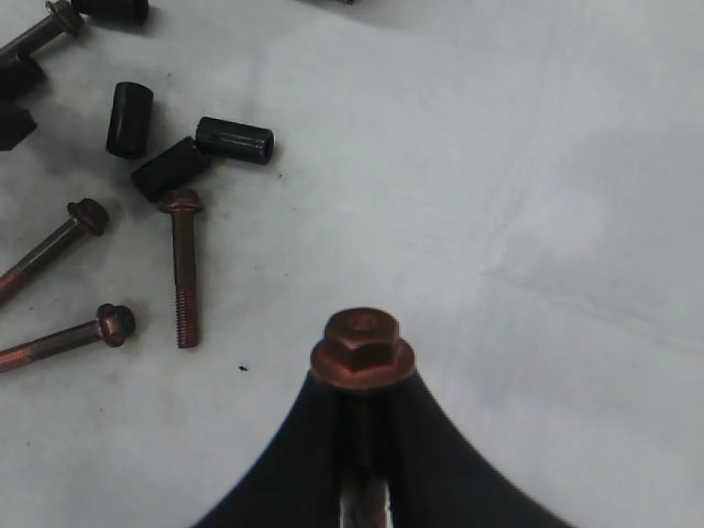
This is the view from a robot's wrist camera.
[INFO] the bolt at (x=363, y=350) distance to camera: 3.9 inches
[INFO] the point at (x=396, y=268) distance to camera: 9.8 inches
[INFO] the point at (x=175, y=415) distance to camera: 9.5 inches
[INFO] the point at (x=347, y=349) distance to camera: 3.9 inches
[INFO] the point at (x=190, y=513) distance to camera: 9.2 inches
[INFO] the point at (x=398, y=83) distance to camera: 10.4 inches
